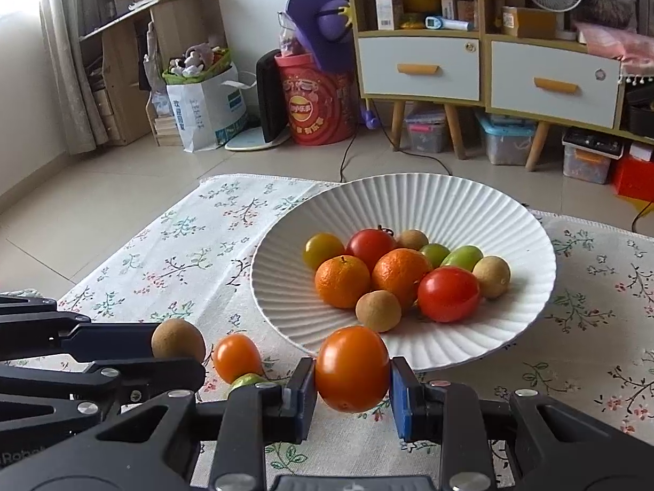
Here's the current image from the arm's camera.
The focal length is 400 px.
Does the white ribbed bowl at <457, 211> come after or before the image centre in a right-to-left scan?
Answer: before
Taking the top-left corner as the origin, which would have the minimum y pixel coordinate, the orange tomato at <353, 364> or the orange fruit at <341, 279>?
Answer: the orange fruit
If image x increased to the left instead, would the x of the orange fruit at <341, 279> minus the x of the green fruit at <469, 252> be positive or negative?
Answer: positive
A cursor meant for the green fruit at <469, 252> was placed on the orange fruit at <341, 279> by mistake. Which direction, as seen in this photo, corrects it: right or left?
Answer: right
